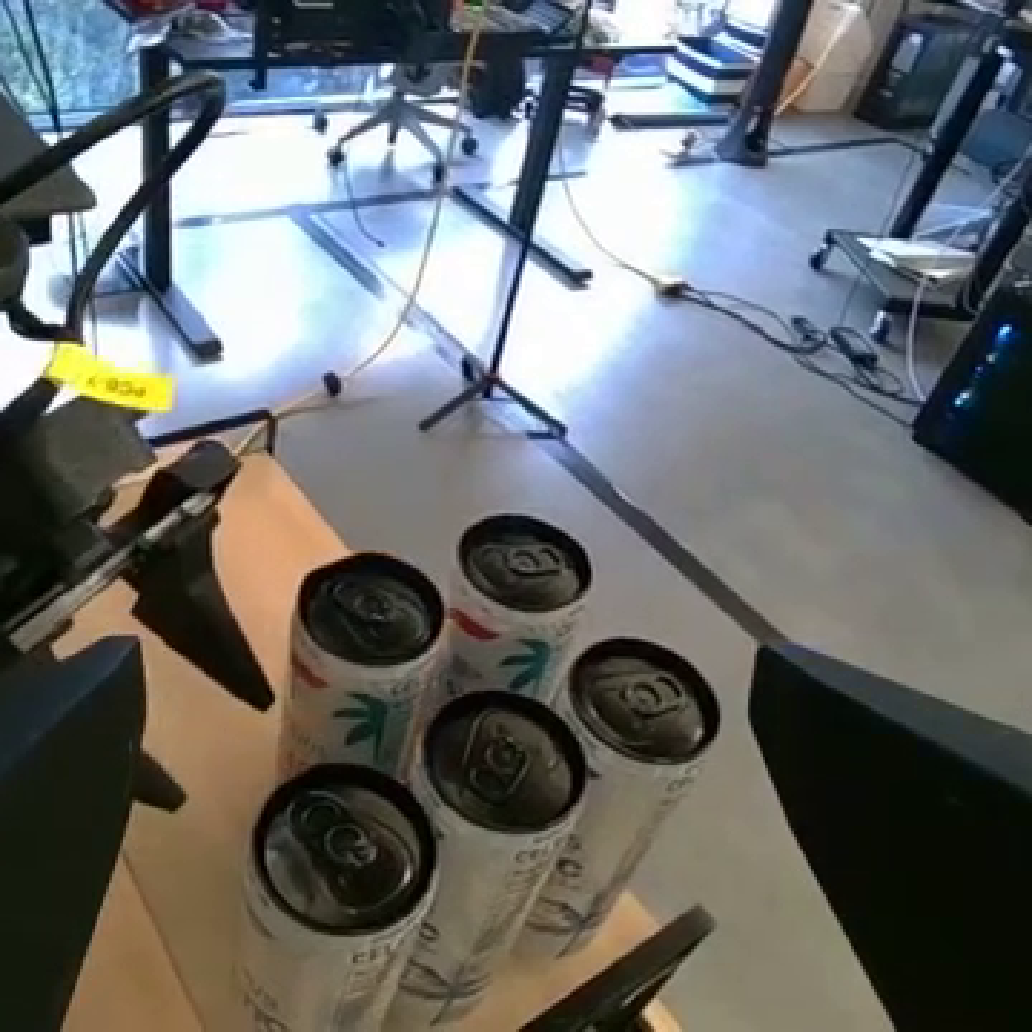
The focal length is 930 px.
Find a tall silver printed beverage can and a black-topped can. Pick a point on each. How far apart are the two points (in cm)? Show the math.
Tall silver printed beverage can: pixel (339, 887), depth ≈ 25.9 cm
Black-topped can: pixel (637, 703), depth ≈ 32.3 cm
Difference in the image plane ≈ 10.8 cm
Depth difference = 32.3 - 25.9 = 6.4 cm
Distance = √(difference in the image plane² + depth difference²) = √(10.8² + 6.4²) = 12.6 cm
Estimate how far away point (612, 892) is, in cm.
36.6
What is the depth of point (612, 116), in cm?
466.5
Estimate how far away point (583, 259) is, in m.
3.37
